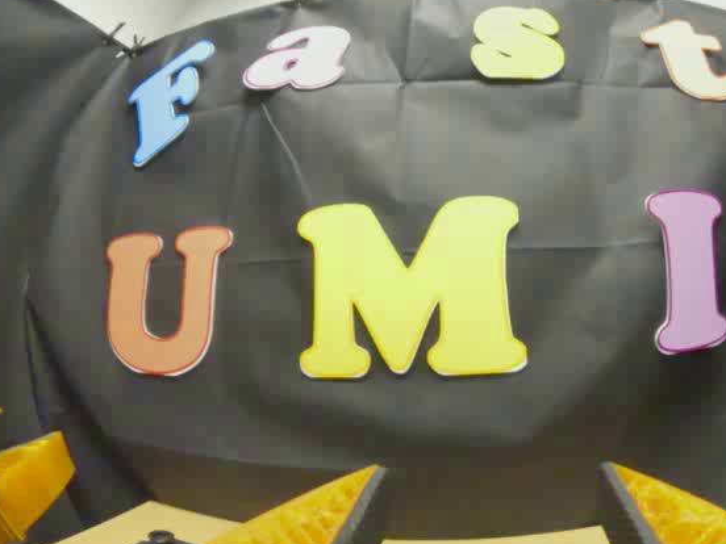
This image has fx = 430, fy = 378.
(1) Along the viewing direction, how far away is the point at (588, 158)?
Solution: 27.7 inches.
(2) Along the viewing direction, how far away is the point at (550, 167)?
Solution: 27.9 inches.
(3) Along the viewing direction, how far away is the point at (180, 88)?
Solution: 30.3 inches.
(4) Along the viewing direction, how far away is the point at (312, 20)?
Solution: 32.5 inches.
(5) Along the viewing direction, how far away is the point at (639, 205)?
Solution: 26.0 inches.
